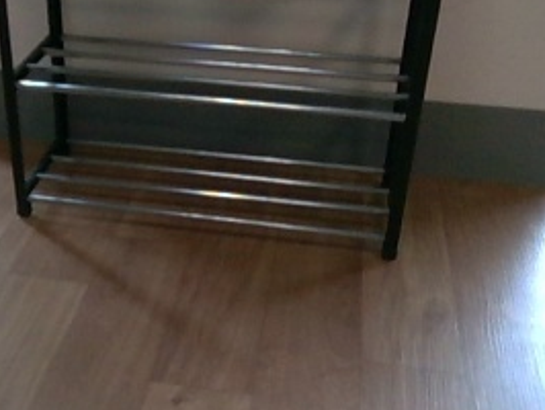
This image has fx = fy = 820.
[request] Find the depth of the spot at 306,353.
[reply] 87.9 cm
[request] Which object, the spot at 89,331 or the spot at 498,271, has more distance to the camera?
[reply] the spot at 498,271
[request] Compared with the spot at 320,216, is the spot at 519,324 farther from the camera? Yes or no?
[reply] no
